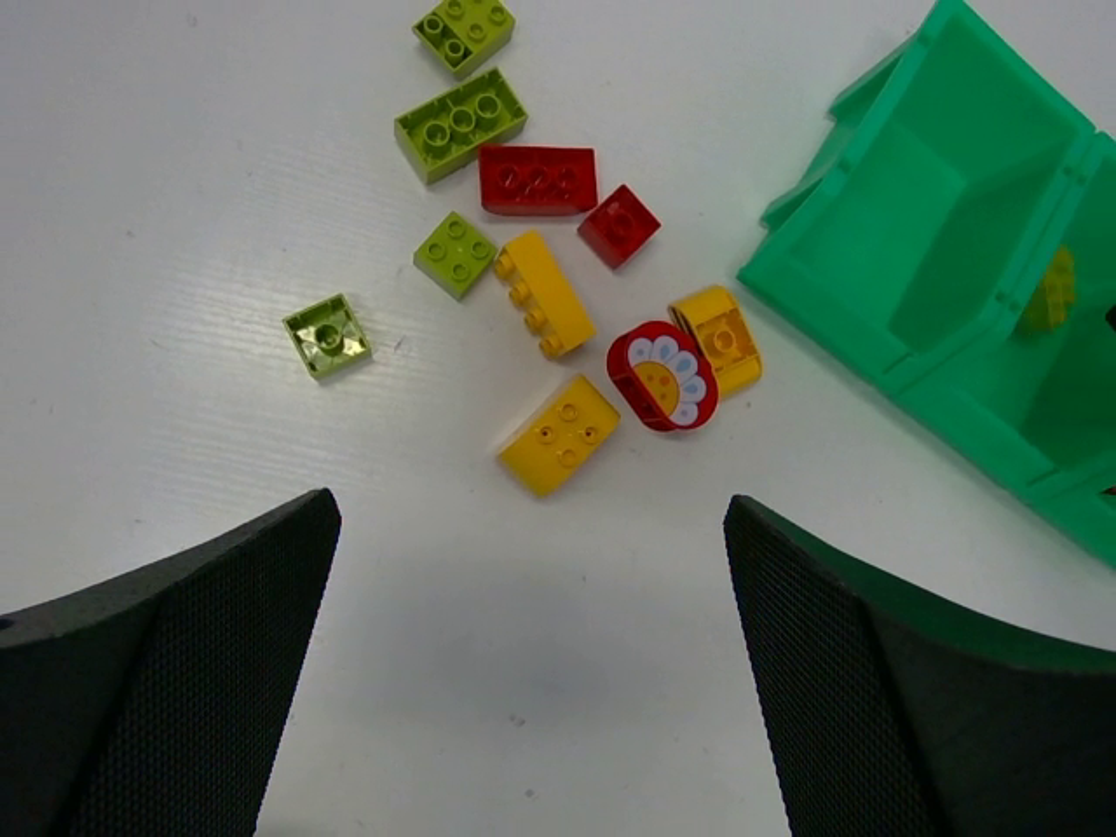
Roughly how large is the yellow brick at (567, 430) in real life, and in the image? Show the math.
Actual size ~ 5.9 cm
Edge pixels: (519, 479), (602, 396)
Size in the image = sqrt((602 - 519)**2 + (479 - 396)**2) = 117 px
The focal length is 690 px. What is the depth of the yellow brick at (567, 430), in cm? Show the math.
Distance from the camera = focal length * actual size / size in the image = 690 * 5.9 / 117 = 34.8 cm
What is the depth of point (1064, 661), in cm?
6.2
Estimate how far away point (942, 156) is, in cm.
44.0
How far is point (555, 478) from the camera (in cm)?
34.2
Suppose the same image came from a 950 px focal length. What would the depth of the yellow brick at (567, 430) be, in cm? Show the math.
Distance from the camera = focal length * actual size / size in the image = 950 * 5.9 / 117 = 47.9 cm
